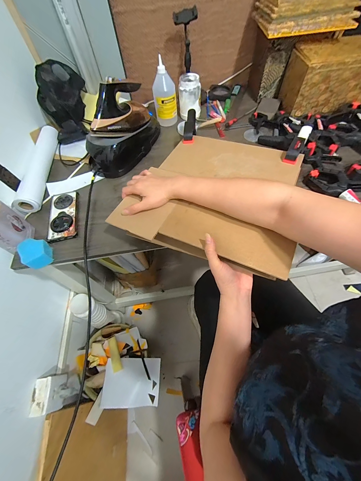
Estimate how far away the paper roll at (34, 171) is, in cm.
64.9
